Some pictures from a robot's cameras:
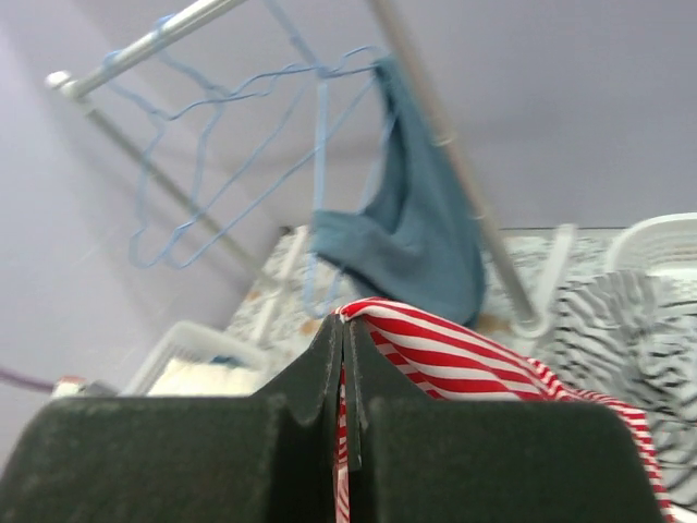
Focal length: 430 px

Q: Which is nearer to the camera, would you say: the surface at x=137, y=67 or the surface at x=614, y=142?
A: surface at x=614, y=142
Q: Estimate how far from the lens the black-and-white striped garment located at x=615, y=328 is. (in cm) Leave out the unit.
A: 49
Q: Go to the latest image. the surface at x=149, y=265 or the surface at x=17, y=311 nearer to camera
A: surface at x=17, y=311
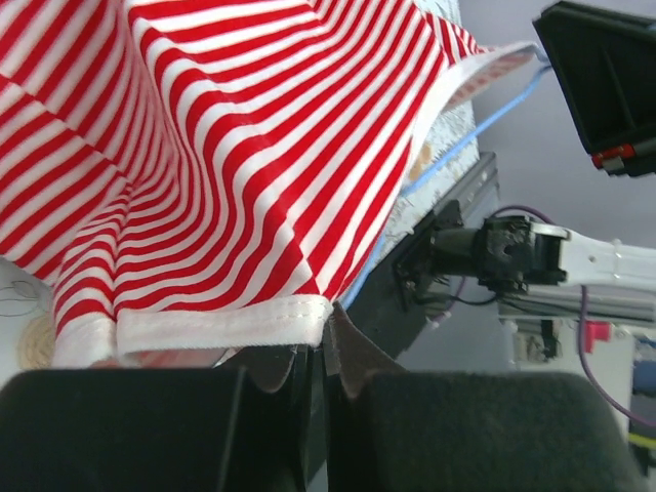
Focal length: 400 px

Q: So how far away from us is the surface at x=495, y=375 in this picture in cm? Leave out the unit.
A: 3
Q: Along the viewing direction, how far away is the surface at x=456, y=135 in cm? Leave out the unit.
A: 59
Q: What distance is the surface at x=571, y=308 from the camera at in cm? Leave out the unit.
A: 71
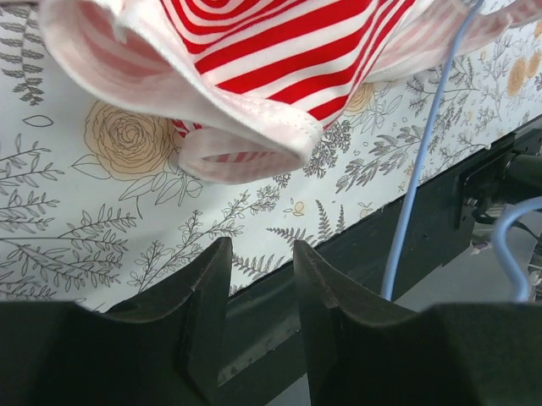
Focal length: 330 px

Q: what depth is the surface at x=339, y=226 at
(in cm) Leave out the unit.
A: 26
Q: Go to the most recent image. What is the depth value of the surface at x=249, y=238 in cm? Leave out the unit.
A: 21
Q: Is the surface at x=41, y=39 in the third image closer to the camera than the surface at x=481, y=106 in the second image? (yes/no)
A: Yes.
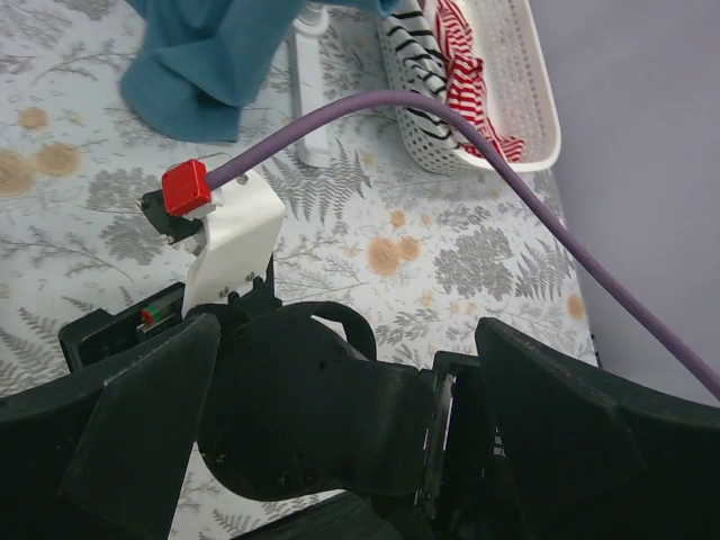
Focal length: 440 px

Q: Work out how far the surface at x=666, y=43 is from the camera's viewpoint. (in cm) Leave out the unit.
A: 61
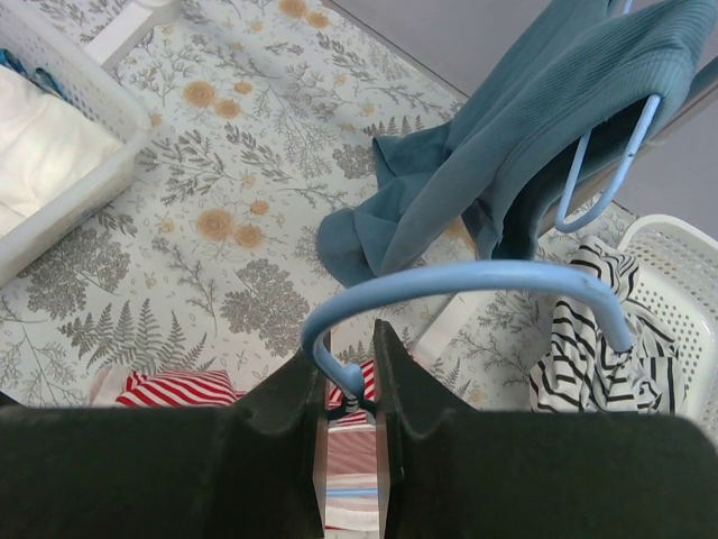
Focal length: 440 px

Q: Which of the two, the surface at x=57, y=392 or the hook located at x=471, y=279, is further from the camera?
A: surface at x=57, y=392
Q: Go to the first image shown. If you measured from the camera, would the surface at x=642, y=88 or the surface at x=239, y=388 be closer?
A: surface at x=642, y=88
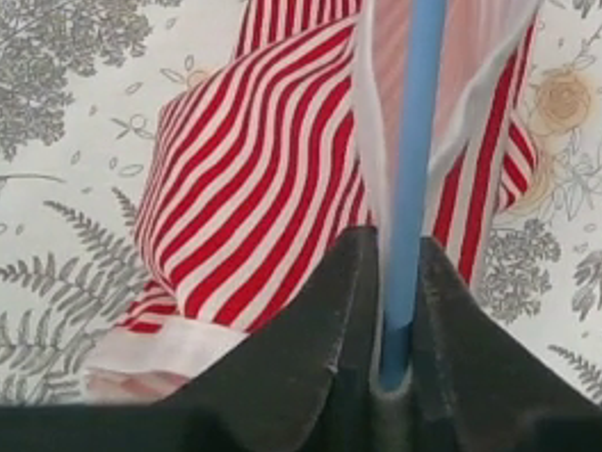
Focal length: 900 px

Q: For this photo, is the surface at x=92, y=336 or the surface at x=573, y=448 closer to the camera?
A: surface at x=573, y=448
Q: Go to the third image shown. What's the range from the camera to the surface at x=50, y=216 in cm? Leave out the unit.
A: 14
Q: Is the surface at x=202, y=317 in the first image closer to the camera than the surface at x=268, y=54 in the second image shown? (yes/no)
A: No.
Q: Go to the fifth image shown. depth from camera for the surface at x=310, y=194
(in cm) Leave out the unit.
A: 54
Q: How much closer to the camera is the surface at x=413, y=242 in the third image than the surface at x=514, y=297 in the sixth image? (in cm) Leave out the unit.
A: 7
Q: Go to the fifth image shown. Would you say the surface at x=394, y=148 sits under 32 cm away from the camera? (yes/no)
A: No.
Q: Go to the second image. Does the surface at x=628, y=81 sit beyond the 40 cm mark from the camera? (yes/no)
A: No.
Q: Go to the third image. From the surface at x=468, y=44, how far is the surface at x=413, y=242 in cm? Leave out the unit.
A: 18
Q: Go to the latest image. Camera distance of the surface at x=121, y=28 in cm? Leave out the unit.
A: 39
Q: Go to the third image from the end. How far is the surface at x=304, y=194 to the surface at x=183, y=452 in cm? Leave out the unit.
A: 39
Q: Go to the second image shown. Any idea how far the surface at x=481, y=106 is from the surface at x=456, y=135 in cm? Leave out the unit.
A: 13
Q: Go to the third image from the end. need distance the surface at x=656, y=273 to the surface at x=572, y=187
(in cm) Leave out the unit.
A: 19
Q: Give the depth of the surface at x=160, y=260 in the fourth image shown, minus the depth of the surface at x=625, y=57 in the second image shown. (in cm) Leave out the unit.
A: 19
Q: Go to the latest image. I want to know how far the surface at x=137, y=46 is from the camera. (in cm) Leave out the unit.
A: 39
